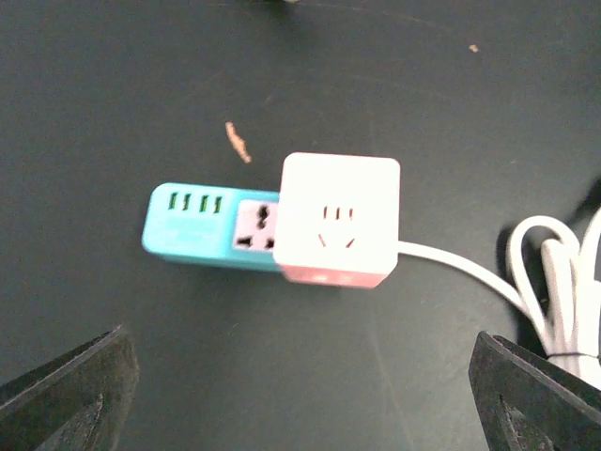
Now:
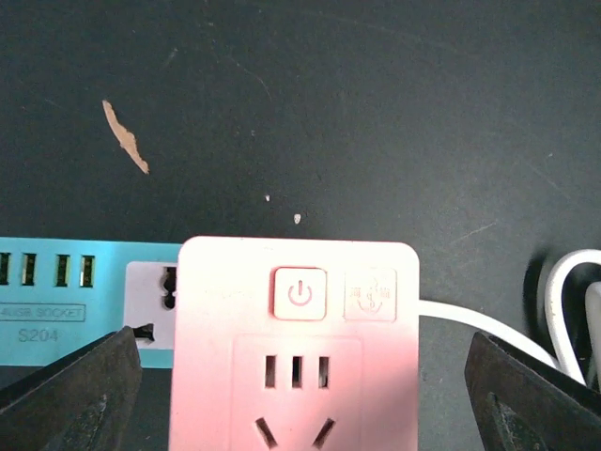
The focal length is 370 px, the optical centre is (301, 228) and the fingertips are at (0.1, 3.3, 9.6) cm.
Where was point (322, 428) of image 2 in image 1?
[349, 242]
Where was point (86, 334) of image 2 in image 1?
[215, 239]
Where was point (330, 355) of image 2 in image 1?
[353, 208]
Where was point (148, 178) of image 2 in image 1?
[250, 165]
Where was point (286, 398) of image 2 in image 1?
[332, 225]
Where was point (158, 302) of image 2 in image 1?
[255, 224]
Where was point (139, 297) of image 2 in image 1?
[245, 220]
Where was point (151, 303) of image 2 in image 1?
[252, 225]
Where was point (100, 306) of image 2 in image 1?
[223, 224]
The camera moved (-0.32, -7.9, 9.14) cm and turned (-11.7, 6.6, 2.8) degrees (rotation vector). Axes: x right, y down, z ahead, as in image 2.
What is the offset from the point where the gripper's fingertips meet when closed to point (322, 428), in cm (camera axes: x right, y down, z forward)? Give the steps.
Match in image 1: (349, 242)
Lens distortion: small
With the camera's turn undone = (349, 242) rotated by (11.7, -6.6, -2.8) degrees = (305, 165)
Shift in y = 165 - 428 = -263 px
Pixels from centre = 165 - 228 = -63 px
Depth = (focal length × move down - pixels from centre × move ahead) / shift = (370 × (-7.9) - (-63) × 9.14) / (-263) = (-2923 - (-575.82)) / (-263) = -2347.18 / (-263) = 8.9 cm
Right of the camera = (x - centre x) × depth / focal length = (322 - 301) × 8.9 / 370 = 0.5 cm
Down from the camera = (y - centre y) × depth / focal length = (428 - 228) × 8.9 / 370 = 4.8 cm
Offset = (right, down, depth) - fingertips = (0.5, 4.8, 8.9) - (0.1, 3.3, 9.6) = (0.4, 1.5, -0.7) cm
Would closing now pinch that exact spot? maybe
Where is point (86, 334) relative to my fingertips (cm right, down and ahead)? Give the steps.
Match in image 1: (215, 239)
Lens distortion: small
With the camera's turn undone = (215, 239) rotated by (11.7, -6.6, -2.8) degrees = (166, 167)
Shift in y = 167 - 334 = -167 px
Pixels from centre = 167 - 228 = -61 px
Depth = (focal length × move down - pixels from centre × move ahead) / shift = (370 × (-7.9) - (-61) × 9.14) / (-167) = (-2923 - (-557.54)) / (-167) = -2365.46 / (-167) = 14.2 cm
Right of the camera = (x - centre x) × depth / focal length = (86 - 301) × 14.2 / 370 = -8.3 cm
Down from the camera = (y - centre y) × depth / focal length = (334 - 228) × 14.2 / 370 = 4.1 cm
Offset = (right, down, depth) - fingertips = (-8.3, 4.1, 14.2) - (0.1, 3.3, 9.6) = (-8.4, 0.8, 4.6) cm
Would closing now pinch that exact spot? no
